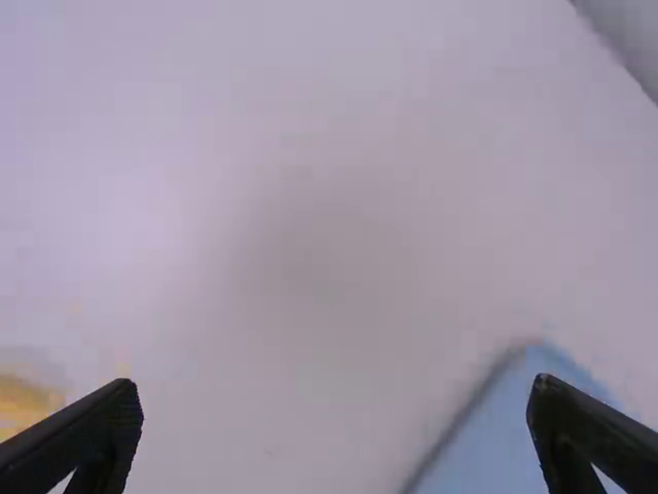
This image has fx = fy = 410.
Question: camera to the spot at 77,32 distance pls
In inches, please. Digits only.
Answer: 8.2

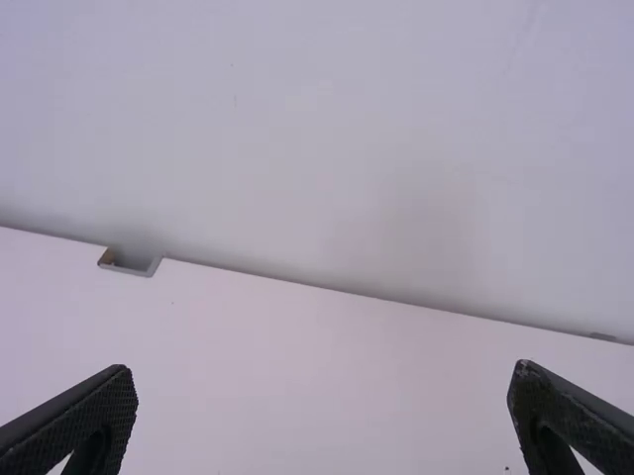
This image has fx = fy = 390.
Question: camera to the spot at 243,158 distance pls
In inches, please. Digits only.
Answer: 14.4

